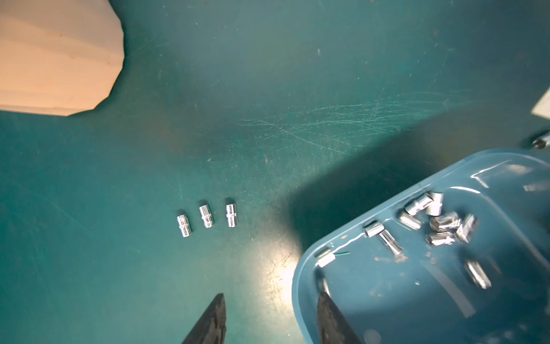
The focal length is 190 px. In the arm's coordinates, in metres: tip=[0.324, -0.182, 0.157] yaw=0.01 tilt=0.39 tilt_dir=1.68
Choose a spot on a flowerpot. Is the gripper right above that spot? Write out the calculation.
Flowerpot: pixel (56, 56)
Spot straight below the gripper: (277, 212)
Error right in the picture ≈ -0.191 m
Error up in the picture ≈ 0.146 m
Picture right, in the arm's axes = (cos(yaw), sin(yaw)) = (cos(0.01), sin(0.01)) = (1.000, 0.010)
Picture up, in the arm's axes = (-sin(yaw), cos(yaw)) = (-0.010, 1.000)
Move = error right × picture right + error up × picture up = -0.191 × (1.000, 0.010) + 0.146 × (-0.010, 1.000) = (-0.192, 0.144) m
New position = tip + move = (0.324, -0.182) + (-0.192, 0.144) = (0.132, -0.038) m
Distance to move = √((-0.192)² + 0.144²) = 0.240 m
Lined up (within 0.02 m)? 0.240 ≥ 0.02, so no
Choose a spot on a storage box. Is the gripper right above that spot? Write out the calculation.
Storage box: pixel (387, 298)
Spot straight below the gripper: (277, 212)
Error right in the picture ≈ 0.127 m
Error up in the picture ≈ -0.089 m
Picture right, in the arm's axes = (cos(yaw), sin(yaw)) = (cos(0.01), sin(0.01)) = (1.000, 0.010)
Picture up, in the arm's axes = (-sin(yaw), cos(yaw)) = (-0.010, 1.000)
Move = error right × picture right + error up × picture up = 0.127 × (1.000, 0.010) + (-0.089) × (-0.010, 1.000) = (0.128, -0.088) m
New position = tip + move = (0.324, -0.182) + (0.128, -0.088) = (0.452, -0.270) m
Distance to move = √(0.128² + (-0.088)²) = 0.155 m
Lined up (within 0.02 m)? 0.155 ≥ 0.02, so no
